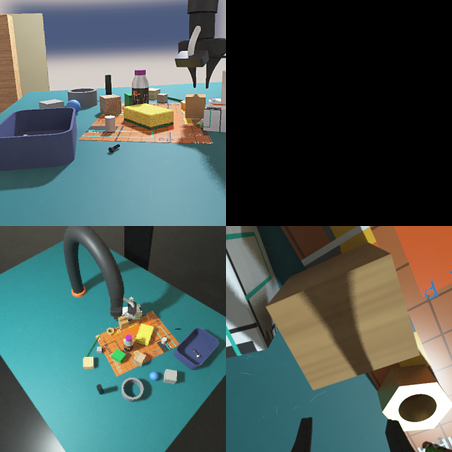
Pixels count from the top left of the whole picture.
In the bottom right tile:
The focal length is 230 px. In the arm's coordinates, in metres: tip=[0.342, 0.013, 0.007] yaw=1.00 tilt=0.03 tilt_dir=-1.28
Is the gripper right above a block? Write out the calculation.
Block: pixel (345, 316)
Going straight down, the gripper lands at: (342, 342)
Error right in the picture ≈ -0.003 m
Error up in the picture ≈ 0.038 m
Picture right, in the arm's axes = (cos(yaw), sin(yaw)) = (cos(1.00), sin(1.00)) = (0.540, 0.841)
Picture up, in the arm's axes = (-sin(yaw), cos(yaw)) = (-0.841, 0.540)
Move = error right × picture right + error up × picture up = -0.003 × (0.540, 0.841) + 0.038 × (-0.841, 0.540) = (-0.034, 0.018) m
Goal = tip + move = (0.342, 0.013) + (-0.034, 0.018) = (0.308, 0.031) m
Length of the move = √((-0.034)² + 0.018²) = 0.038 m
Lined up (within 0.02 m)? 0.038 ≥ 0.02, so no
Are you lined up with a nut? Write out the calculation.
Nut: pixel (417, 407)
Going straight down, the gripper lands at: (342, 342)
Error right in the picture ≈ 0.056 m
Error up in the picture ≈ -0.045 m
Picture right, in the arm's axes = (cos(yaw), sin(yaw)) = (cos(1.00), sin(1.00)) = (0.540, 0.841)
Picture up, in the arm's axes = (-sin(yaw), cos(yaw)) = (-0.841, 0.540)
Move = error right × picture right + error up × picture up = 0.056 × (0.540, 0.841) + (-0.045) × (-0.841, 0.540) = (0.068, 0.023) m
Goal = tip + move = (0.342, 0.013) + (0.068, 0.023) = (0.410, 0.036) m
Length of the move = √(0.068² + 0.023²) = 0.072 m
Lined up (within 0.02 m)? 0.072 ≥ 0.02, so no
